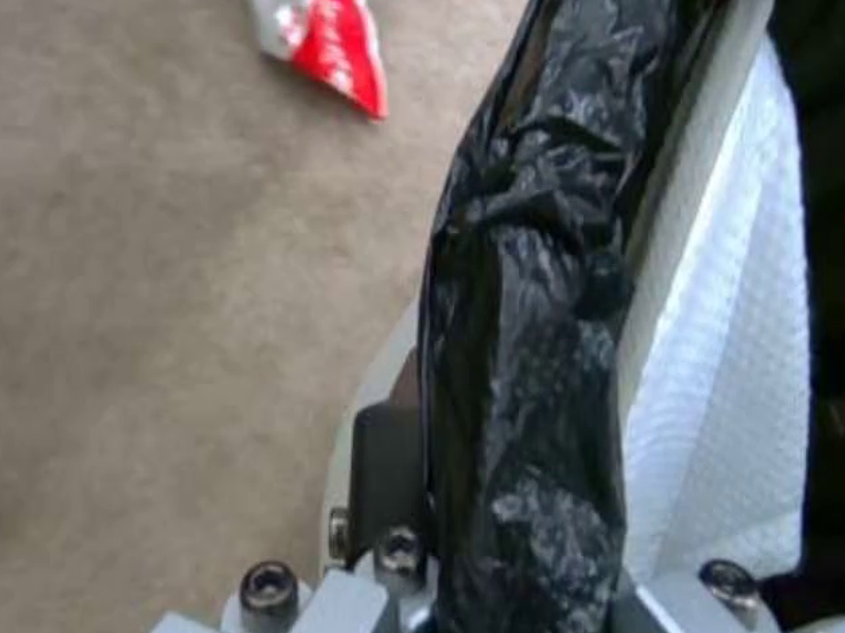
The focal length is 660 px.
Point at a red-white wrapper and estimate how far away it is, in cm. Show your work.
Pixel: (316, 10)
Edges: (256, 30), (367, 1)
Size in pixels = sqrt((367 - 256)**2 + (30 - 1)**2) = 115 px
True size ~ 9.7 cm
Distance from the camera = focal length * true size / size in pixels = 660 * 9.7 / 115 = 55.7 cm
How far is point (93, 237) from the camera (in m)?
0.453
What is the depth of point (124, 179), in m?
0.478
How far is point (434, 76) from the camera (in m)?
0.622
